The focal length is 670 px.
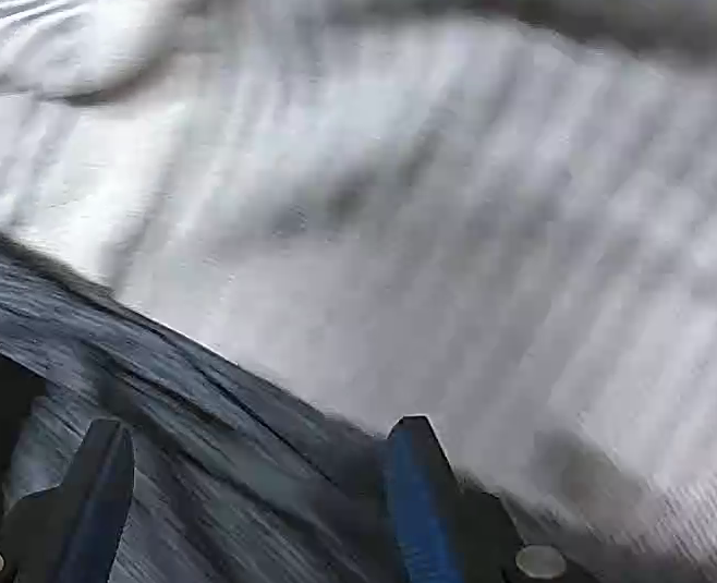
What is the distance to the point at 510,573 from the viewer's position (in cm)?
7.5

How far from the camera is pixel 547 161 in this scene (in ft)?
0.528

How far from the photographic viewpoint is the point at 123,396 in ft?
0.621

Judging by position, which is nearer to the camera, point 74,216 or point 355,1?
point 355,1

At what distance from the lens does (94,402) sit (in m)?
0.189

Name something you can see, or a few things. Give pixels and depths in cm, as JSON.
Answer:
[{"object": "bedding", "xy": [653, 92], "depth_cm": 13.8}]

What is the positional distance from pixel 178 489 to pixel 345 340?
2.50 inches

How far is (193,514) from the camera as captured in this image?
6.98 inches

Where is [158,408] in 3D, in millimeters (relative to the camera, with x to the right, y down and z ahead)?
(-58, 34, 188)

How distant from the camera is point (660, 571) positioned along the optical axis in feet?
0.543

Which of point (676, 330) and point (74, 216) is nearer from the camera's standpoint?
point (676, 330)

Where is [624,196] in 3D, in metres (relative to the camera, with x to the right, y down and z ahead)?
(0.067, -0.023, 0.158)

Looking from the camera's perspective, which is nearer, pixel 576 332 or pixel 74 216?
pixel 576 332

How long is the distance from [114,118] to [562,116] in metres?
0.151

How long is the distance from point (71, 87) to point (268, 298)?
0.097 metres

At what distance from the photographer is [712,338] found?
16.5 centimetres

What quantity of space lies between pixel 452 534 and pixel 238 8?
160 mm

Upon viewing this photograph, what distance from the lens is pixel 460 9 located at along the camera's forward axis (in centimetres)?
14.0
